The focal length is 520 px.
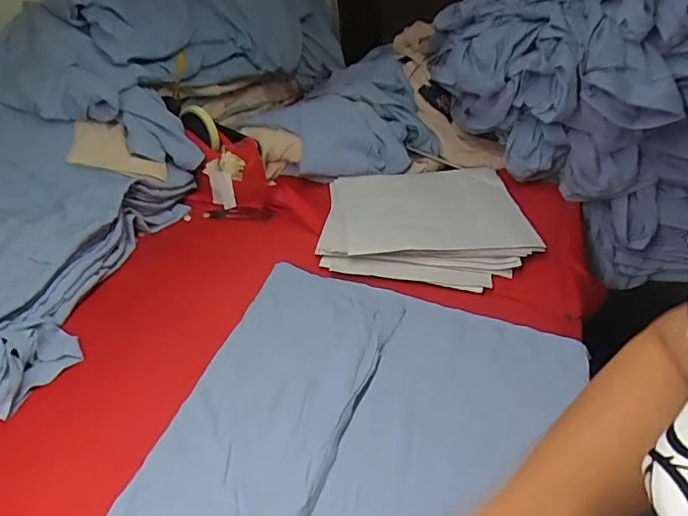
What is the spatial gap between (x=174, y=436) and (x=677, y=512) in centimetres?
40.2

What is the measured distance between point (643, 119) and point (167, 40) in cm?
76.8

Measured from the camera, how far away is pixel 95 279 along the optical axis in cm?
65.9

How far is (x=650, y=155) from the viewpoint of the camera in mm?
733

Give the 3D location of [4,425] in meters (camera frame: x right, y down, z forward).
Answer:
(-0.337, 0.166, 0.503)

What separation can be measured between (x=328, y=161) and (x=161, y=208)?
0.891 feet

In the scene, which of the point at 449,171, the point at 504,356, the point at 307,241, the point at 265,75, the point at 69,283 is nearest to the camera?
the point at 504,356

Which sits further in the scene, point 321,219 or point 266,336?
point 321,219

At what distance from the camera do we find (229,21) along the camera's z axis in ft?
3.499

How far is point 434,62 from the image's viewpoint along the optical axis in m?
0.881

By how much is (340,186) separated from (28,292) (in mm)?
451

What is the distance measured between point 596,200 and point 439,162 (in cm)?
23.3

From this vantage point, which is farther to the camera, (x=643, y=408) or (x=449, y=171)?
(x=449, y=171)

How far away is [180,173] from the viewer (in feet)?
2.683

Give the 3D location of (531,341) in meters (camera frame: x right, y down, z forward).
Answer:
(0.200, 0.089, 0.573)

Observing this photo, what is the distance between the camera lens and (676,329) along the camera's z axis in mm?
342

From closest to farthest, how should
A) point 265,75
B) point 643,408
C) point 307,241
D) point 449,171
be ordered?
point 643,408
point 307,241
point 449,171
point 265,75

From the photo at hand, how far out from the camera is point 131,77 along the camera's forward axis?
845mm

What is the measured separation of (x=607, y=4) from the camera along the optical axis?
634 millimetres

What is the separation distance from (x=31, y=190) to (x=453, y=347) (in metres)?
0.640

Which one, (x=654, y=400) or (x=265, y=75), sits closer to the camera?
(x=654, y=400)

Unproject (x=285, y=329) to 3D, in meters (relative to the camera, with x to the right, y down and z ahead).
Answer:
(-0.067, 0.079, 0.580)

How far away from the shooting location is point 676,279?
807 millimetres
